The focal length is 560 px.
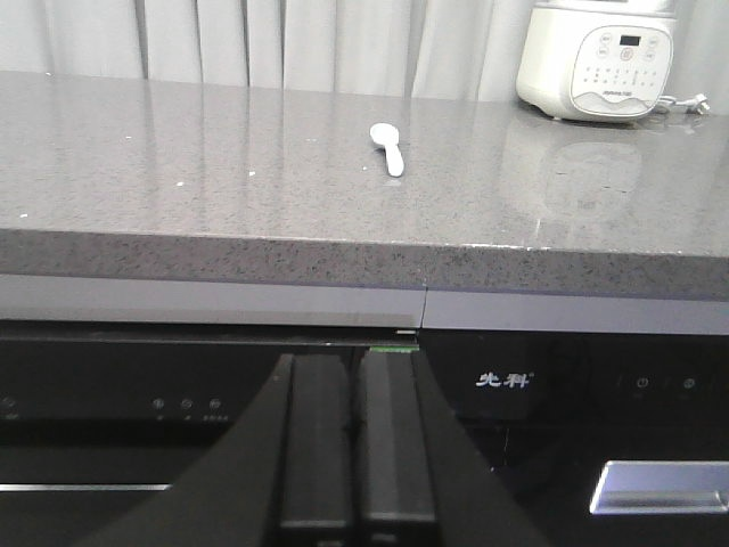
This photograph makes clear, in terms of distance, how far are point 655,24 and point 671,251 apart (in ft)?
1.690

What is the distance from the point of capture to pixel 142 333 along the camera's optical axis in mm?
487

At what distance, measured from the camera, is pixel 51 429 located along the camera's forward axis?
514mm

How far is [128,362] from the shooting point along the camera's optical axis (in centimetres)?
49.0

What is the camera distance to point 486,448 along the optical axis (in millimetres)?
573

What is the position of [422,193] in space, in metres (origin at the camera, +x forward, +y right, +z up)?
(0.570, 0.071, 0.058)

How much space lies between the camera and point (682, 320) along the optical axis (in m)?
0.520

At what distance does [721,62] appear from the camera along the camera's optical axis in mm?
1046

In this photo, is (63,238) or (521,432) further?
(521,432)

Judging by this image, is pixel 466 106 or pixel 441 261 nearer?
pixel 441 261

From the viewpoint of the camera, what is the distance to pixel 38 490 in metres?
0.505

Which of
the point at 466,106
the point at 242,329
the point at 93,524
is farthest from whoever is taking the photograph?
the point at 466,106

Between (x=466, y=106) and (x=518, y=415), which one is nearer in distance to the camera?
(x=518, y=415)

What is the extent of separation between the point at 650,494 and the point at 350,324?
0.400 meters

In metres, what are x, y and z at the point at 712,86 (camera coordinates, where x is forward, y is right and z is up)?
(1.063, 0.677, 0.309)

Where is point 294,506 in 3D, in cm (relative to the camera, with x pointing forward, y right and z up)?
(7.6, -0.8, -3.5)

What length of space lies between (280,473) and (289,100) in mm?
901

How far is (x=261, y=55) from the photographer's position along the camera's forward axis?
999mm

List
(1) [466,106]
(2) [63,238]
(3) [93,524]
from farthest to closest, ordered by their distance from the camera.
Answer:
1. (1) [466,106]
2. (3) [93,524]
3. (2) [63,238]

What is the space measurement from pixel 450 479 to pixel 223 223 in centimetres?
41.2

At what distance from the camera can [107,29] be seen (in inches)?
38.40

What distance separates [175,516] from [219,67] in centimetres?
102.6

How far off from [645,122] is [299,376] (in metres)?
1.018
